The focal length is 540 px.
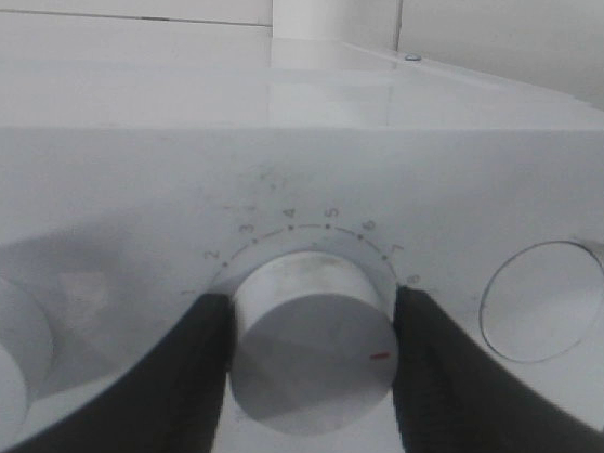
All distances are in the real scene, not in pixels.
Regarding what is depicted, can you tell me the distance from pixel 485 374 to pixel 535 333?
73 millimetres

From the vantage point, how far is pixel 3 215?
11.2cm

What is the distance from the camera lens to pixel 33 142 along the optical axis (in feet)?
0.35

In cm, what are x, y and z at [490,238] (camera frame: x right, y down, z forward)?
(4.7, 0.3, 13.5)

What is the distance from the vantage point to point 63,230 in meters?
0.12

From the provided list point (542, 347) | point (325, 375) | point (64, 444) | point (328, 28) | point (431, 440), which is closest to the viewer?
point (64, 444)

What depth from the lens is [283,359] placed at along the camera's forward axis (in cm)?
11.4

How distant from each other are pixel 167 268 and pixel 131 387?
1.71 inches

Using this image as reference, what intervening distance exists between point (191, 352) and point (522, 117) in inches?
4.16

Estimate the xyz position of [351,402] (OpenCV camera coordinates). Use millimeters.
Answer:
(11, 38, 120)

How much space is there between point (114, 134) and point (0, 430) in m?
0.06

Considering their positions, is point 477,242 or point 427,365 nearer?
point 427,365

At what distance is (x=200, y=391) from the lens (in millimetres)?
94

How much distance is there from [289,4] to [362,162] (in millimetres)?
703

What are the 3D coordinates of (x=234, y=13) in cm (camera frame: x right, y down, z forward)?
(-10.8, -34.0, 84.9)

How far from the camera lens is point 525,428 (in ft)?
0.23

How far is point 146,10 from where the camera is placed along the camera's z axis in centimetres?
82.3

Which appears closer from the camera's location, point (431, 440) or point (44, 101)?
point (431, 440)

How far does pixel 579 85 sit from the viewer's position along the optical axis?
0.20m

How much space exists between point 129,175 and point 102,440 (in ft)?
0.20

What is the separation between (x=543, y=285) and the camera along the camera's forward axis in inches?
5.63

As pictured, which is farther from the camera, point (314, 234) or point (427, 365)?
point (314, 234)

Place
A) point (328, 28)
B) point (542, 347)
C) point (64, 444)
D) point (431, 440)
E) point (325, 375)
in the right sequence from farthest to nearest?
point (328, 28), point (542, 347), point (325, 375), point (431, 440), point (64, 444)
